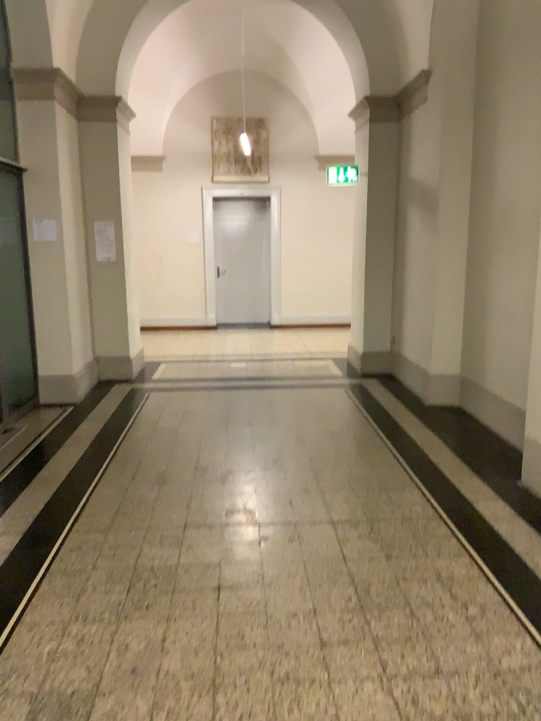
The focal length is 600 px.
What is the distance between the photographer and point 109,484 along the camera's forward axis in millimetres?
3795

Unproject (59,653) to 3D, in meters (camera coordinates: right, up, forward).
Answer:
(-0.78, -1.12, 2.25)

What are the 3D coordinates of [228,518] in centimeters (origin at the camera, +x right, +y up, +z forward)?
(-23, -92, 334)

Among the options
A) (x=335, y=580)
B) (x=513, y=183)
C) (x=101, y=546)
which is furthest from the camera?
(x=513, y=183)

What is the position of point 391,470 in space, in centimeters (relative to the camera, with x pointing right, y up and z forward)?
(82, -79, 403)

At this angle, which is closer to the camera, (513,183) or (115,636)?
(115,636)

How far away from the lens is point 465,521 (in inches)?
134

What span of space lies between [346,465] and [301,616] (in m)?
1.74

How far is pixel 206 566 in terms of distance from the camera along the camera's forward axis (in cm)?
285

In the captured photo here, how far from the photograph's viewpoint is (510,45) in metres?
4.41

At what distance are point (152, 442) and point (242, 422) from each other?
78 centimetres

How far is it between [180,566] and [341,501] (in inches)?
43.8

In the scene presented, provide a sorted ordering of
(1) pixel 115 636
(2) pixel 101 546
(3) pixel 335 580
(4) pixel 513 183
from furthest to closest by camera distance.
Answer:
(4) pixel 513 183 > (2) pixel 101 546 > (3) pixel 335 580 > (1) pixel 115 636

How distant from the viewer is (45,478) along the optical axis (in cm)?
387

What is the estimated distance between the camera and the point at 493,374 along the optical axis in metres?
4.82

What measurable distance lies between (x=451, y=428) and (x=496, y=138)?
2278 mm

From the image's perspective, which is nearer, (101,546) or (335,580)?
(335,580)

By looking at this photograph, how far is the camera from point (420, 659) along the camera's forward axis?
7.21 feet

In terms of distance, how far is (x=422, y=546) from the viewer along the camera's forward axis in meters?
3.04

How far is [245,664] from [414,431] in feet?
9.05

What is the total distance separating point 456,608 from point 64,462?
2.72m

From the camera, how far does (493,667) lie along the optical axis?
2158 mm
